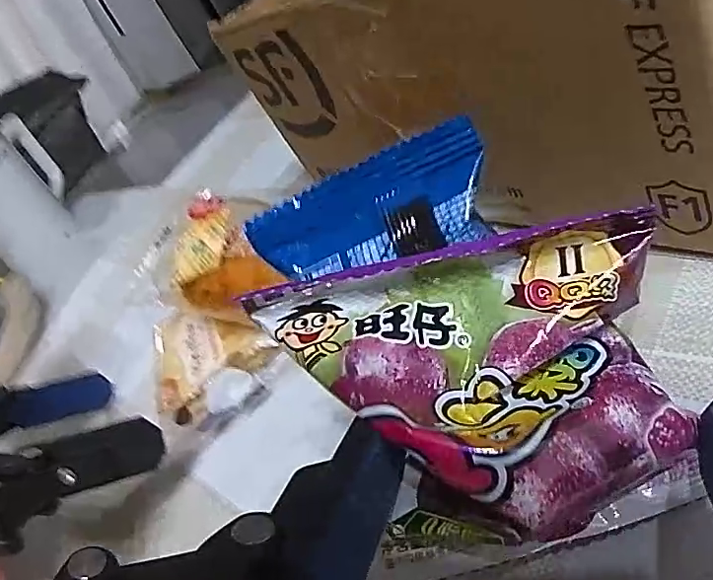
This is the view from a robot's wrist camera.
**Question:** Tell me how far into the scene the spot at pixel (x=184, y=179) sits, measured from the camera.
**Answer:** The camera is 19.7 inches from the spot at pixel (x=184, y=179).

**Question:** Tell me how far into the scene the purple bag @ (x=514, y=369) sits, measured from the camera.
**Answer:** The camera is 4.4 inches from the purple bag @ (x=514, y=369).

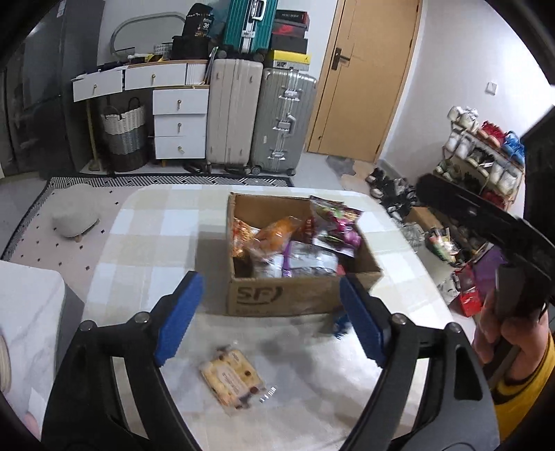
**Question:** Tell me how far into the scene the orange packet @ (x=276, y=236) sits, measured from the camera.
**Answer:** The camera is 14.3 inches from the orange packet @ (x=276, y=236).

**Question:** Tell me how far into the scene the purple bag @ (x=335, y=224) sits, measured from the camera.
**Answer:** The camera is 13.9 inches from the purple bag @ (x=335, y=224).

